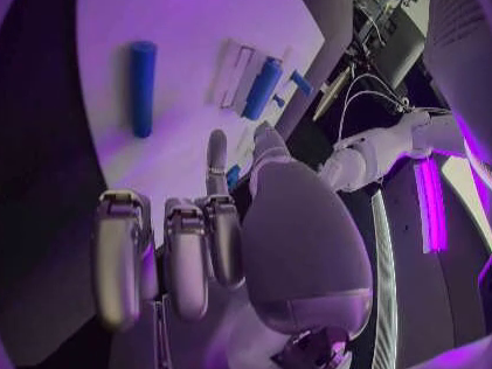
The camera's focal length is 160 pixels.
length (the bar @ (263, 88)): 2.4 in
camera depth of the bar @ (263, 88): 6.1 in
